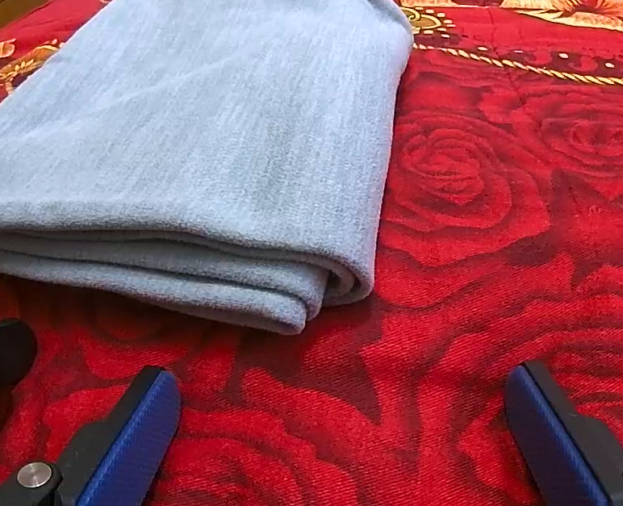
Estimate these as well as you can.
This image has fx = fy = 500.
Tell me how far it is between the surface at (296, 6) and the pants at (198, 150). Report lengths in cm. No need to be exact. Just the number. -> 11
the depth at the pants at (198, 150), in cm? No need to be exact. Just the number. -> 13
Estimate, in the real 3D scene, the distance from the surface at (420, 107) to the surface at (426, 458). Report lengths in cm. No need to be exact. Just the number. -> 14
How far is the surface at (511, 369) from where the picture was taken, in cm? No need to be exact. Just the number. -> 11
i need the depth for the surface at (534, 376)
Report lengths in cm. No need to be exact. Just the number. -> 9
